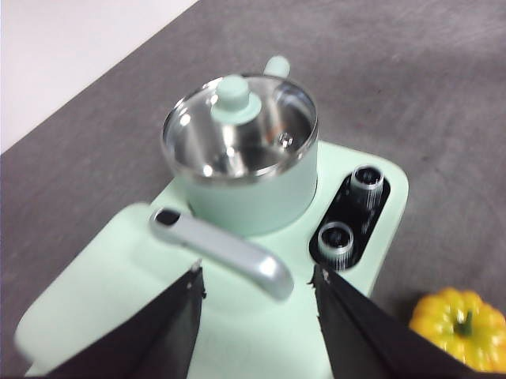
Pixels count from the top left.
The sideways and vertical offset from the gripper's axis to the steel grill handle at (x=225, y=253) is 2.8 cm left and 7.7 cm down.
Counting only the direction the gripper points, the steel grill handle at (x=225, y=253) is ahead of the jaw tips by 14.7 cm.
